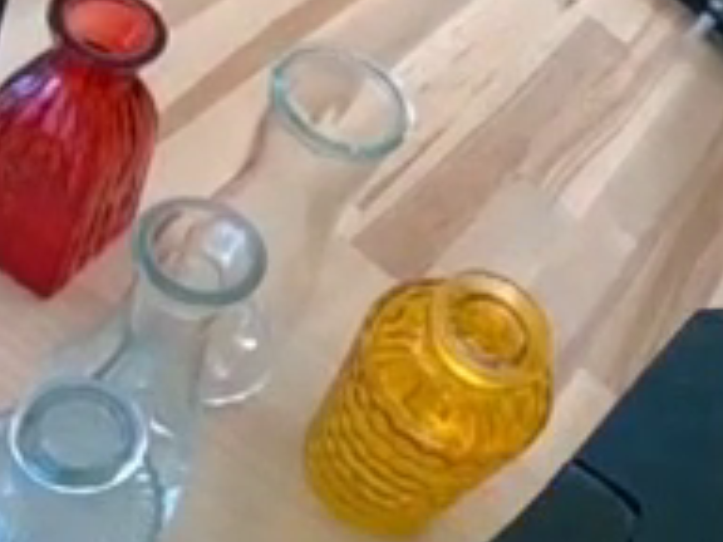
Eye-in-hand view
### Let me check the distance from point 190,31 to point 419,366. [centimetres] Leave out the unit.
30.3

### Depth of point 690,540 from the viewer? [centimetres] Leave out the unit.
6.3

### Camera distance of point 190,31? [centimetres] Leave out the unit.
65.2

